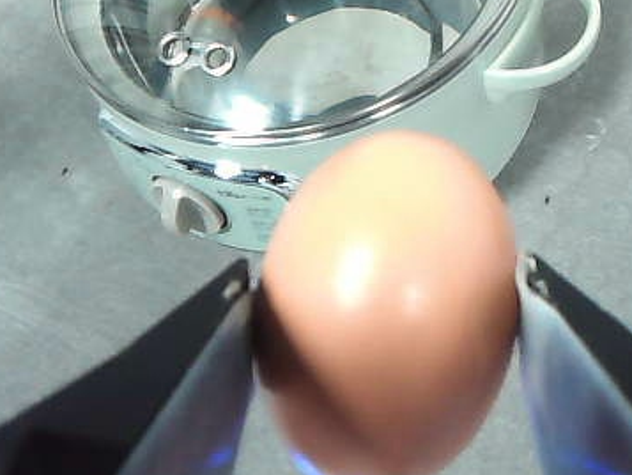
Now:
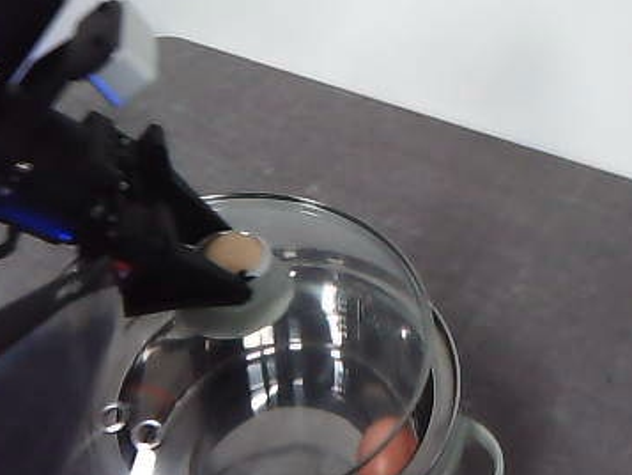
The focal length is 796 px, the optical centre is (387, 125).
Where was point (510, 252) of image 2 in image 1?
out of view
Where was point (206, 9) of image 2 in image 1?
out of view
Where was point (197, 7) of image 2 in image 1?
out of view
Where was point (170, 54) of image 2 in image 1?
out of view
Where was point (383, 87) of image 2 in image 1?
out of view
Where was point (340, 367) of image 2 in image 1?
out of view
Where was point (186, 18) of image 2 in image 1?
out of view
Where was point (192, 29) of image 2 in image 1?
out of view
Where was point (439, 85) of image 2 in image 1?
out of view
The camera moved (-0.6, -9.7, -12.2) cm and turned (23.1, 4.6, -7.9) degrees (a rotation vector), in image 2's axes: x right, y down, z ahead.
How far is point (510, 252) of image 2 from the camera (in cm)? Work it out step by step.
Same point in image 1: out of view, so can't triangulate
Depth ≈ 80.1 cm
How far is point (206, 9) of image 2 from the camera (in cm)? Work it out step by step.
Same point in image 1: out of view, so can't triangulate
Depth ≈ 108.8 cm
